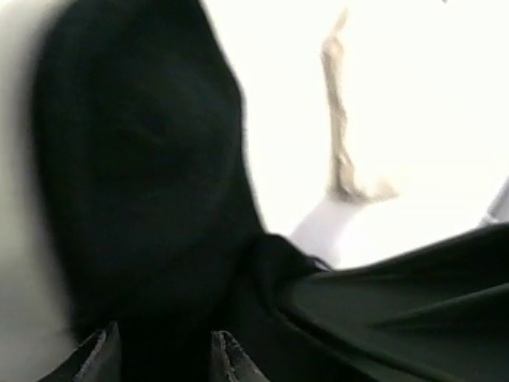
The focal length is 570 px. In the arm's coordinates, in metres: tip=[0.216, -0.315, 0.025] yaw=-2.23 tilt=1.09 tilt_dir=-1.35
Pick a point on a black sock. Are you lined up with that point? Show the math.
Black sock: at (136, 138)
Where the gripper would land, going straight down: (140, 335)
Error right in the picture ≈ -0.010 m
Error up in the picture ≈ 0.050 m
Picture right, in the arm's axes = (cos(yaw), sin(yaw)) = (cos(-2.23), sin(-2.23)) = (-0.612, -0.790)
Picture up, in the arm's axes = (-sin(yaw), cos(yaw)) = (0.790, -0.612)
Move = error right × picture right + error up × picture up = -0.010 × (-0.612, -0.790) + 0.050 × (0.790, -0.612) = (0.046, -0.023) m
Goal = tip + move = (0.216, -0.315) + (0.046, -0.023) = (0.262, -0.338) m
Length of the move = √(0.046² + (-0.023)²) = 0.051 m
Lined up (within 0.02 m)? 0.051 ≥ 0.02, so no
